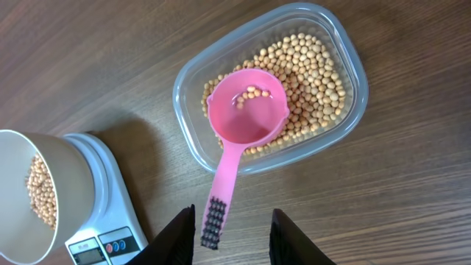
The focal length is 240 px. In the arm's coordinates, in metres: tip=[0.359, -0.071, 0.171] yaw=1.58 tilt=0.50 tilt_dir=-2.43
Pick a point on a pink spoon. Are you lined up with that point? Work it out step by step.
Pink spoon: at (246, 127)
Going straight down, the gripper lands at: (277, 166)
Error right in the picture ≈ -0.037 m
Error up in the picture ≈ 0.031 m
Picture right, in the arm's axes = (cos(yaw), sin(yaw)) = (cos(1.58), sin(1.58)) = (-0.009, 1.000)
Picture up, in the arm's axes = (-sin(yaw), cos(yaw)) = (-1.000, -0.009)
Move = error right · picture right + error up · picture up = -0.037 · (-0.009, 1.000) + 0.031 · (-1.000, -0.009) = (-0.031, -0.037) m
Target = tip + move = (0.359, -0.071) + (-0.031, -0.037) = (0.328, -0.108) m
Distance to move = √((-0.031)² + (-0.037)²) = 0.048 m
Lined up (within 0.02 m)? 0.048 ≥ 0.02, so no
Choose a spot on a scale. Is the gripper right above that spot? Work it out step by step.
Scale: at (108, 240)
Going straight down, the gripper lands at: (277, 166)
Error right in the picture ≈ -0.253 m
Error up in the picture ≈ -0.140 m
Picture right, in the arm's axes = (cos(yaw), sin(yaw)) = (cos(1.58), sin(1.58)) = (-0.009, 1.000)
Picture up, in the arm's axes = (-sin(yaw), cos(yaw)) = (-1.000, -0.009)
Move = error right · picture right + error up · picture up = -0.253 · (-0.009, 1.000) + (-0.140) · (-1.000, -0.009) = (0.142, -0.252) m
Target = tip + move = (0.359, -0.071) + (0.142, -0.252) = (0.501, -0.323) m
Distance to move = √(0.142² + (-0.252)²) = 0.289 m
Lined up (within 0.02 m)? 0.289 ≥ 0.02, so no
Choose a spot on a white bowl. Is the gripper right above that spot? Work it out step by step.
White bowl: at (30, 239)
Going straight down, the gripper lands at: (277, 166)
Error right in the picture ≈ -0.335 m
Error up in the picture ≈ -0.127 m
Picture right, in the arm's axes = (cos(yaw), sin(yaw)) = (cos(1.58), sin(1.58)) = (-0.009, 1.000)
Picture up, in the arm's axes = (-sin(yaw), cos(yaw)) = (-1.000, -0.009)
Move = error right · picture right + error up · picture up = -0.335 · (-0.009, 1.000) + (-0.127) · (-1.000, -0.009) = (0.130, -0.334) m
Target = tip + move = (0.359, -0.071) + (0.130, -0.334) = (0.489, -0.405) m
Distance to move = √(0.130² + (-0.334)²) = 0.358 m
Lined up (within 0.02 m)? 0.358 ≥ 0.02, so no
